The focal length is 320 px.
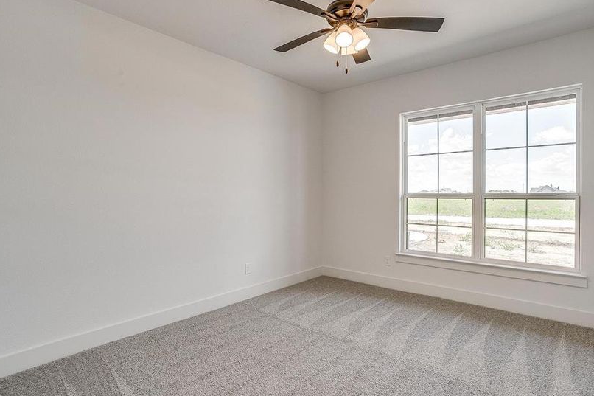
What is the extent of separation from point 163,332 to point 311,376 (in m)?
1.43

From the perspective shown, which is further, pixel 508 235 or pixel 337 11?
pixel 508 235

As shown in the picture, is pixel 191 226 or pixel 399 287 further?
pixel 399 287

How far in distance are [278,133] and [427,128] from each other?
1.87 m

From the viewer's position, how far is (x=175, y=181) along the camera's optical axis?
3.06 meters

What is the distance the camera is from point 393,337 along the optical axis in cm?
270

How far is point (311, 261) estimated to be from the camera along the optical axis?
182 inches

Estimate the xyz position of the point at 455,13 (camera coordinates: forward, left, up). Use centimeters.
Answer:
(255, -129, 150)

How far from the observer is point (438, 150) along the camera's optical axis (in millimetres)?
3796

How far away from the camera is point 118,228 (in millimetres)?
2686

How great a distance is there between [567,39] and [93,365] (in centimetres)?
482

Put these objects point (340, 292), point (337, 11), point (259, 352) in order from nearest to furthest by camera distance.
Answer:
point (337, 11)
point (259, 352)
point (340, 292)

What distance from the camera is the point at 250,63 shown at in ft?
11.8

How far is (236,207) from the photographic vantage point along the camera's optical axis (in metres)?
3.62

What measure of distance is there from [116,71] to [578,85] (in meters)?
4.12

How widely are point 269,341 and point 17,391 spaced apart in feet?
5.38

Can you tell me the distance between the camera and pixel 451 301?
352 cm

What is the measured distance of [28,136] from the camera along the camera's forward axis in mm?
2251

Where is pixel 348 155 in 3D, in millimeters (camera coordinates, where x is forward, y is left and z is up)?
(4483, -740, 598)

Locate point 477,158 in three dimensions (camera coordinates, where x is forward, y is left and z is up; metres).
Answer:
(3.47, -2.00, 0.43)

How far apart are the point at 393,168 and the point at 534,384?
8.47 feet

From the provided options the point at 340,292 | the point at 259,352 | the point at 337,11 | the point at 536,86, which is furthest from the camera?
the point at 340,292

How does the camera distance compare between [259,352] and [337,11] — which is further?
[259,352]
